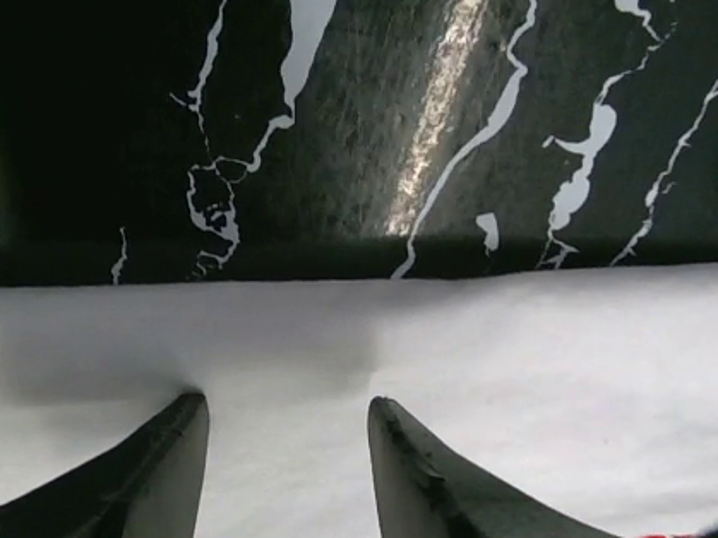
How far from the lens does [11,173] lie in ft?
0.343

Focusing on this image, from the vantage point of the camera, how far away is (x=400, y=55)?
12.0cm

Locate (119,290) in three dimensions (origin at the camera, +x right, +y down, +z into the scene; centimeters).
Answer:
(-4.6, 0.4, 12.3)

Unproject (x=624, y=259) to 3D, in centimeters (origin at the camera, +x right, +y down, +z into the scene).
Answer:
(6.5, -0.2, 17.2)

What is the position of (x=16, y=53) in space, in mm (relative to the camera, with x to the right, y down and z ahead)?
(-50, -32, 96)

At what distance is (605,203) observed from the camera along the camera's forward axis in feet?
0.521

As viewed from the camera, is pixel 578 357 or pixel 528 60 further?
pixel 578 357

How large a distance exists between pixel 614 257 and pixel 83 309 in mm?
124

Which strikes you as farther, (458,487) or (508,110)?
(508,110)

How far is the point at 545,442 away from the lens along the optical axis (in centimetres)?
19.9

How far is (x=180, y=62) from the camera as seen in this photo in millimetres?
106

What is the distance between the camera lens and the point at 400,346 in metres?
0.158

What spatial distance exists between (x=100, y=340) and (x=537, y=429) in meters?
0.126

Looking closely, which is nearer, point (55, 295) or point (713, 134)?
point (55, 295)

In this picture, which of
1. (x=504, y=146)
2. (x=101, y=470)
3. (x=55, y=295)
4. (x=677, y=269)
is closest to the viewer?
(x=101, y=470)

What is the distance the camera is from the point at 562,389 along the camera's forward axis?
0.189 m

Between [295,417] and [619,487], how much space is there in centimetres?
12.9

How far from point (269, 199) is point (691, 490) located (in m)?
0.206

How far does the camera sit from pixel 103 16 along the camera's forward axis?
0.098 metres

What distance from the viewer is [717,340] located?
203mm

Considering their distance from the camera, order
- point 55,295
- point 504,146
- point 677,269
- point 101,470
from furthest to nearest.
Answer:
point 677,269 → point 504,146 → point 55,295 → point 101,470

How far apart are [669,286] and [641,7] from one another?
0.245 feet

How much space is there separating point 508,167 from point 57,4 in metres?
0.089
